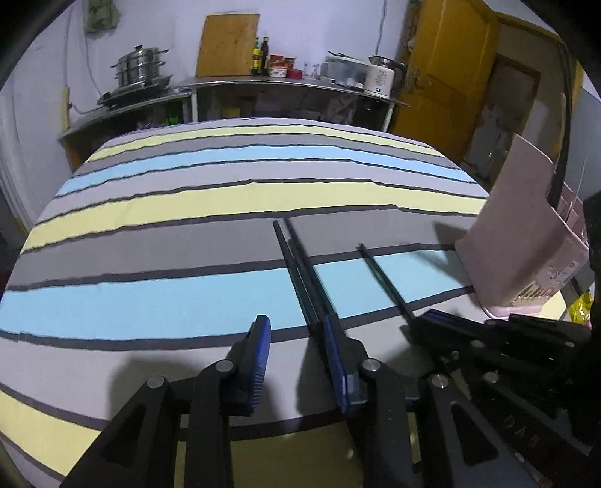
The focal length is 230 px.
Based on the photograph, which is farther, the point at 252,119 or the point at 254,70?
the point at 254,70

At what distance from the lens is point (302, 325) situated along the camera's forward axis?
5.16 inches

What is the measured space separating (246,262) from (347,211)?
10.6 cm

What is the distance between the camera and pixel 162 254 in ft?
0.488

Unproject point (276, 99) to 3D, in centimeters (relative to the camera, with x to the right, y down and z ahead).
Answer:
(-12.4, -96.1, 111.6)

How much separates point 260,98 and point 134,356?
1415 mm

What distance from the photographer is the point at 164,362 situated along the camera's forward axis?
10.3 centimetres

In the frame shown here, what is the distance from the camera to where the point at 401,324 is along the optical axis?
0.450 feet

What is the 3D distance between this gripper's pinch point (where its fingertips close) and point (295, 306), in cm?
1.1

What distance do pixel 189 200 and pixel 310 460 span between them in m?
0.217

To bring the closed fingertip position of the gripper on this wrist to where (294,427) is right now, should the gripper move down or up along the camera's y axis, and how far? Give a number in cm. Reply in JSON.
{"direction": "down", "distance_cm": 4.7}

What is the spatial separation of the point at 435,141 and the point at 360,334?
1.787 meters

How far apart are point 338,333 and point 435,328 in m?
0.062

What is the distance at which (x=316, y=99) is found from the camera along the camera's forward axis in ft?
3.827

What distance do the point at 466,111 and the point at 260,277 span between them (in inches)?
78.11

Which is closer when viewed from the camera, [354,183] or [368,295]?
[368,295]

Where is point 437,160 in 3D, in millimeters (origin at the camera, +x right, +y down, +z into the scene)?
(299, -218, 391)

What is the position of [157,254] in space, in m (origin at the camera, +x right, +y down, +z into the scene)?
(-0.103, -0.006, 0.149)

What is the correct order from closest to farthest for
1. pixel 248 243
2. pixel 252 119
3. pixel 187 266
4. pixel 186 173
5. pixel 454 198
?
1. pixel 187 266
2. pixel 248 243
3. pixel 186 173
4. pixel 454 198
5. pixel 252 119

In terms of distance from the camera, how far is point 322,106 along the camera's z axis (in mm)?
1210

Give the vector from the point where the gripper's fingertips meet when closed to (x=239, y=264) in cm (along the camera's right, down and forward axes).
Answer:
(-3.9, -3.3, 2.3)

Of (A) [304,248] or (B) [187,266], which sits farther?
(A) [304,248]

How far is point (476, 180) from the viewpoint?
2.465 meters

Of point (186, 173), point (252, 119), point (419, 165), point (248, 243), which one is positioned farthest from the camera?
point (252, 119)

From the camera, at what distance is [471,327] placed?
0.099 meters

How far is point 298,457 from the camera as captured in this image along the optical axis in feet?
0.272

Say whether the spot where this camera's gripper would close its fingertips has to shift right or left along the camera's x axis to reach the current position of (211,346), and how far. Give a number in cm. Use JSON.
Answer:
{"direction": "left", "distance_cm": 4.7}
